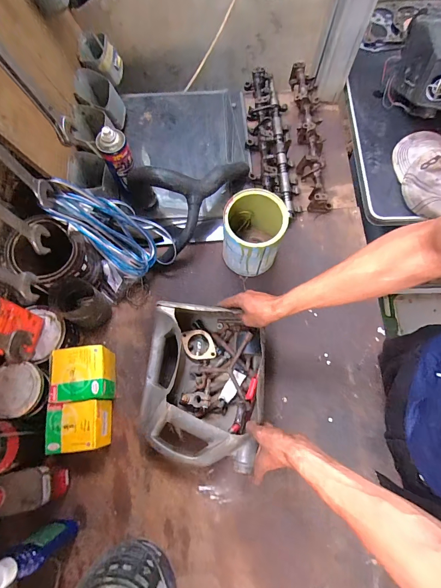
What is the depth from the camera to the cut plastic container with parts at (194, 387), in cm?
63.1
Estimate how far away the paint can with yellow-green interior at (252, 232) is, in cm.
71.2
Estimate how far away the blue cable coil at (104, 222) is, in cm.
72.5
